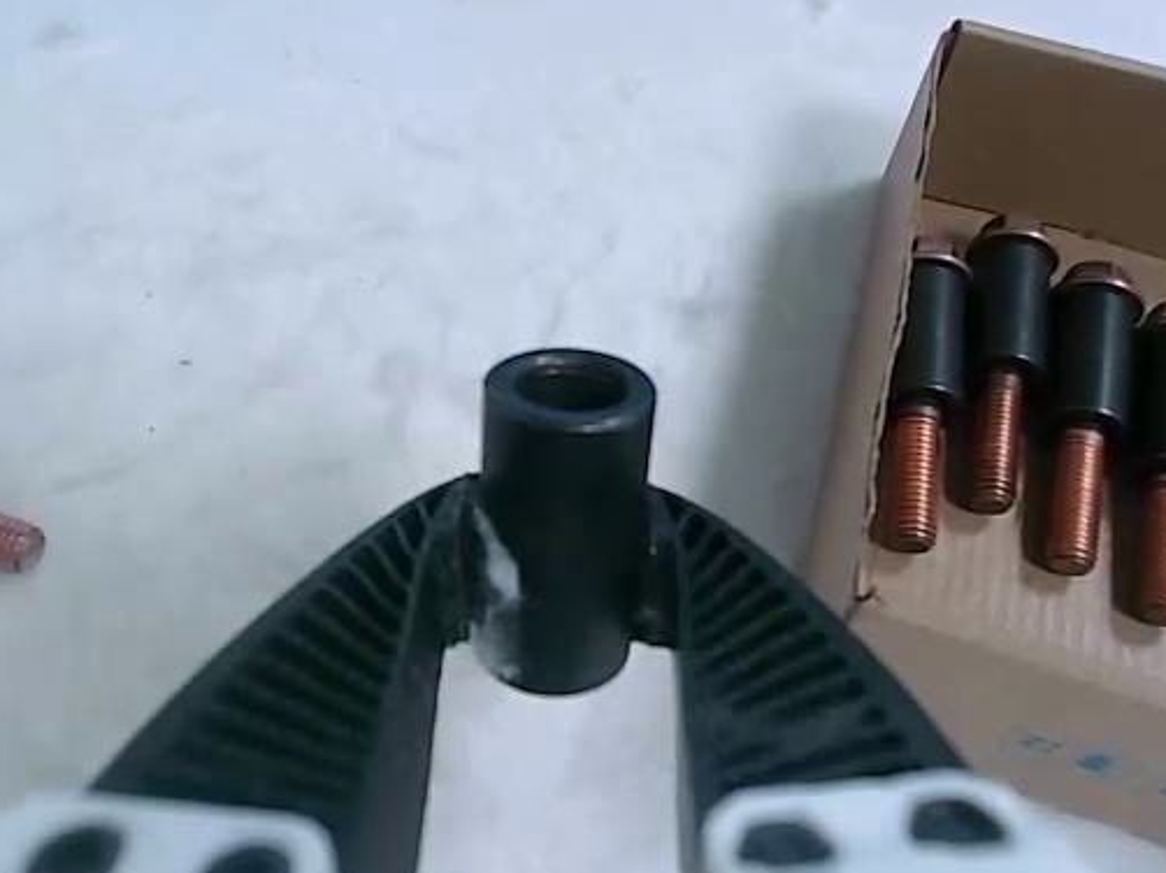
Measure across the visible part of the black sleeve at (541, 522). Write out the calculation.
Physical span ≈ 2.6 cm
Edges: (456, 522), (670, 522)
Apparent span = 670 - 456 = 214 px
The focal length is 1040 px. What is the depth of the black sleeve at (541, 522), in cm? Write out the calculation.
Distance = focal length * physical span / apparent span = 1040 * 2.6 / 214 = 12.6 cm
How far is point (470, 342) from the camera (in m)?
0.236
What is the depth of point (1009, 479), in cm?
21.3
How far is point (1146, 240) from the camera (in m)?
0.258
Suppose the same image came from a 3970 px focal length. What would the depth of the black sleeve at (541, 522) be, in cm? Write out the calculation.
Distance = focal length * physical span / apparent span = 3970 * 2.6 / 214 = 48.2 cm
